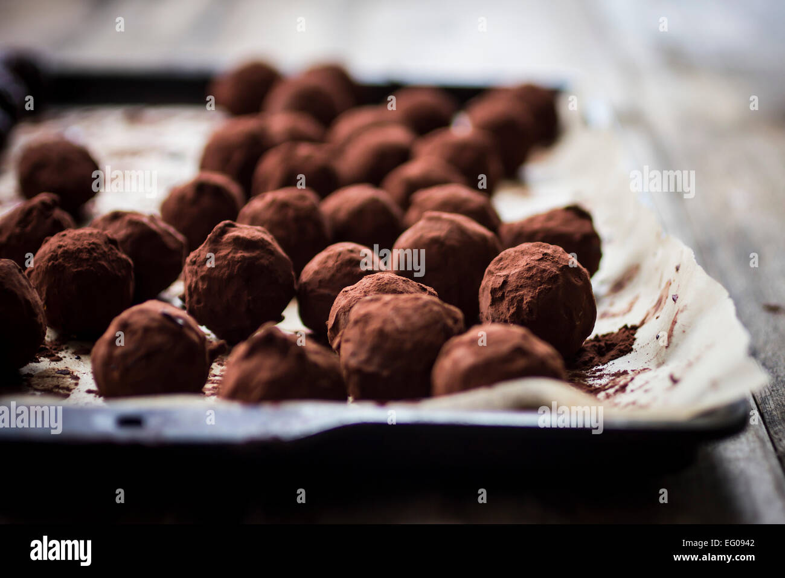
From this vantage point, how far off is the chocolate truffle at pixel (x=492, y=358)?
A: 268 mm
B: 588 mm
A
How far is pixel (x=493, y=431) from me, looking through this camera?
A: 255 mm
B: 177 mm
A
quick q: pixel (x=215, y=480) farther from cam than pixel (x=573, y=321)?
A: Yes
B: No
B
